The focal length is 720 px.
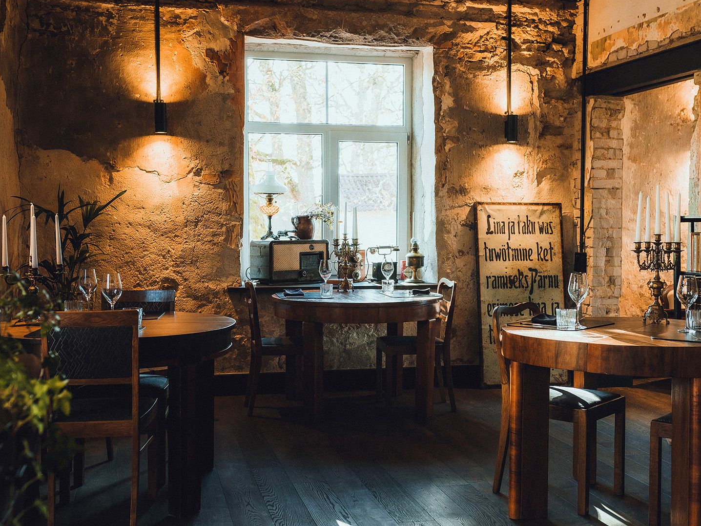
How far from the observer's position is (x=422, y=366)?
4647mm

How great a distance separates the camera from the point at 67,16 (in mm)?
5075

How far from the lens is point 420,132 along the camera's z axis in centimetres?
603

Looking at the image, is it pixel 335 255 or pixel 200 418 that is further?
pixel 335 255

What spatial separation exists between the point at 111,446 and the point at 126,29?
9.80 feet

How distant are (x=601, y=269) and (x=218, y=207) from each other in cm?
311

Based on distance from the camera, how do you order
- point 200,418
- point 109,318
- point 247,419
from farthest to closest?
point 247,419
point 200,418
point 109,318

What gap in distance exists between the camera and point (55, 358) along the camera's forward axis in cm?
142

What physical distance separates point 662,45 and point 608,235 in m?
1.57

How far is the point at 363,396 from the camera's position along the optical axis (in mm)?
5367

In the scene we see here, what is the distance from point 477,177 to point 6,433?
4.90 meters

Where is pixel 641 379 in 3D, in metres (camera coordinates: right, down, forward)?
(2.44, 0.98, 6.01)

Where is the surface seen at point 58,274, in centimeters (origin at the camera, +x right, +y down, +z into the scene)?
(-187, 7, 460)

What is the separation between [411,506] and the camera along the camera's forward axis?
3.16m

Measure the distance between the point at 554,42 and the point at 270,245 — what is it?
287 centimetres

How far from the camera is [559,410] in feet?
10.4

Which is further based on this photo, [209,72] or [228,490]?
[209,72]

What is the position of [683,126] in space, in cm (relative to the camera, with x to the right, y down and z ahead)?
(334, -136, 723)

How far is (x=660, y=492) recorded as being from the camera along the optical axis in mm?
2886

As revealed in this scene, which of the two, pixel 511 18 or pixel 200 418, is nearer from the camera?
pixel 200 418

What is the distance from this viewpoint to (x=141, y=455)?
12.8 ft

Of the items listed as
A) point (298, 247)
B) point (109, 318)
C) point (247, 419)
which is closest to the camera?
point (109, 318)

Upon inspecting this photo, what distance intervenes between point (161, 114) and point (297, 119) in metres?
1.28
